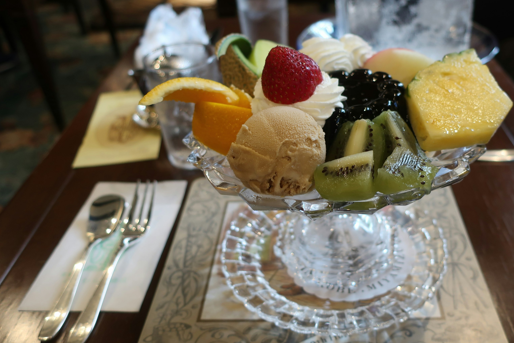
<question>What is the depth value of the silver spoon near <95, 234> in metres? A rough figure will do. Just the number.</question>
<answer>0.39</answer>
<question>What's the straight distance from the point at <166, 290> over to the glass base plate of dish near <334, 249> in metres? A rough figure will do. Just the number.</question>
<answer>0.13</answer>
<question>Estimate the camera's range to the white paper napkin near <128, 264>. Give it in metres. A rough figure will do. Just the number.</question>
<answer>0.37</answer>
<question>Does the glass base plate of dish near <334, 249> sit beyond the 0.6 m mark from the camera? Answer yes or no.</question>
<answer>no</answer>
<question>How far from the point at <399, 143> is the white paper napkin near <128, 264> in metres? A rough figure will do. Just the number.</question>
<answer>0.22</answer>
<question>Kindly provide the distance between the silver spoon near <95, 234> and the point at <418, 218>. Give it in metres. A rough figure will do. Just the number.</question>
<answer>0.26</answer>
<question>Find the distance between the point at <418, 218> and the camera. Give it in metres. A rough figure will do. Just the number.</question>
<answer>0.41</answer>
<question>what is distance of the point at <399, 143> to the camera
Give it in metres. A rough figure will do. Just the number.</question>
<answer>0.29</answer>
